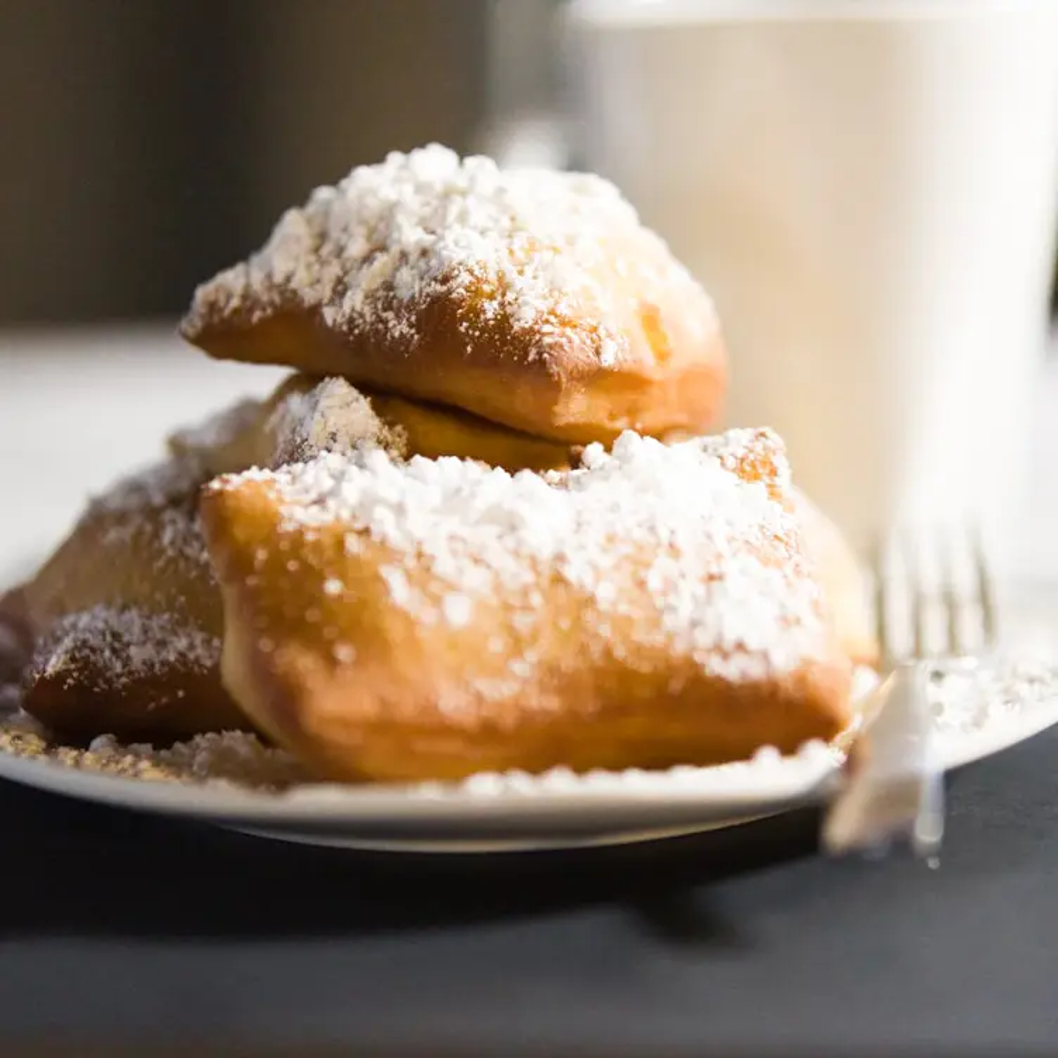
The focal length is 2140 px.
In the real scene, the silver fork seen at (x=902, y=697) and the golden fried pastry seen at (x=528, y=611) are separated by 2.3 inches, point to point.
In the real scene, the spot at (x=843, y=463) and the spot at (x=663, y=542) are separated by 6.3 inches, point to point.
In the real scene, the spot at (x=577, y=210) and the spot at (x=908, y=23) are separated by 3.9 inches, point to point.
The z-distance from the camera to the golden fried pastry seen at (x=528, y=611) is 11.7 inches.
